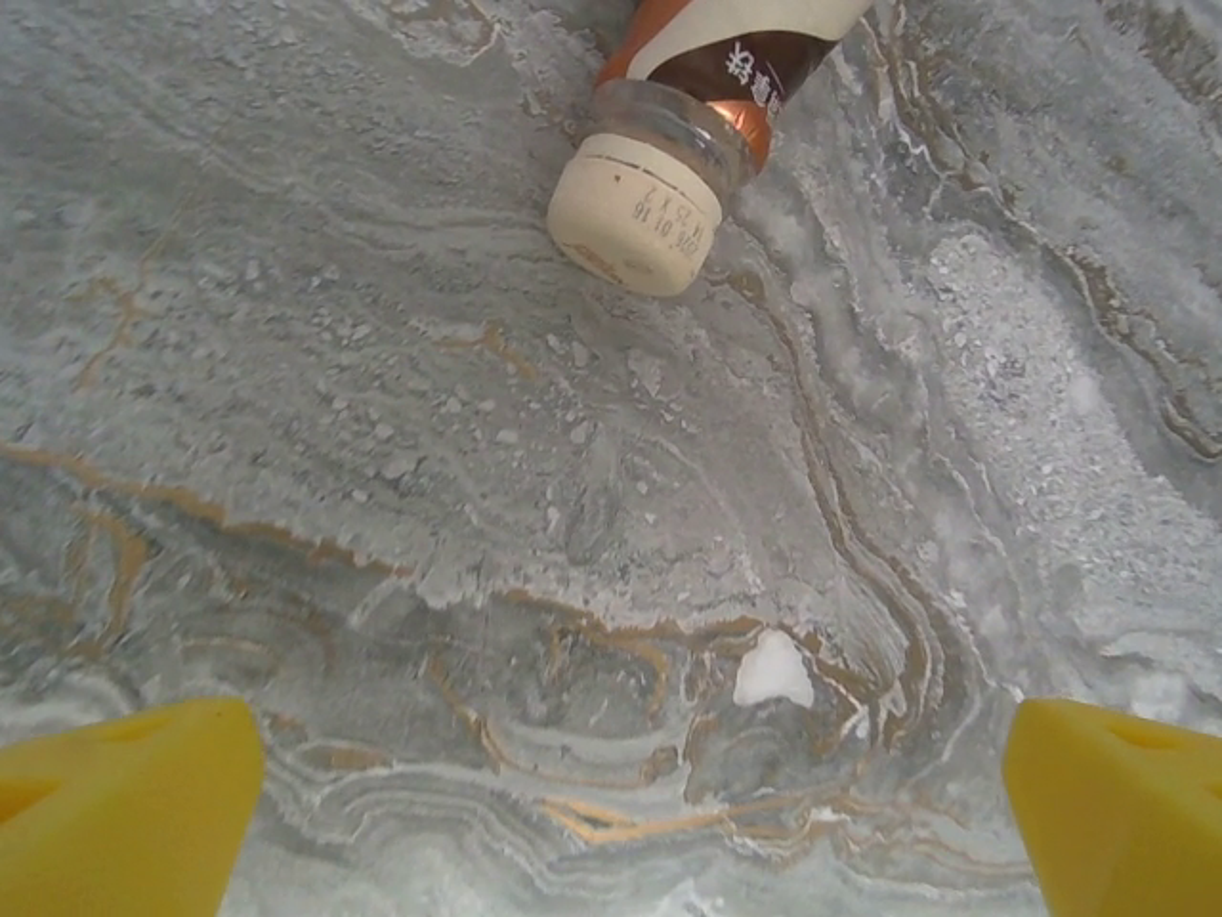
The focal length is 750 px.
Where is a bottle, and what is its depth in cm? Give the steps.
Position in the image: (701, 77)
Edges: (610, 59), (766, 159)
Size in pixels = sqrt((766 - 610)^2 + (159 - 59)^2) = 185 px
True size ≈ 3.5 cm
Distance from the camera = focal length * true size / size in pixels = 750 * 3.5 / 185 = 14.2 cm
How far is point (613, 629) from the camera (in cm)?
16.1
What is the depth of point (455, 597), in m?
0.15
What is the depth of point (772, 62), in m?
0.14
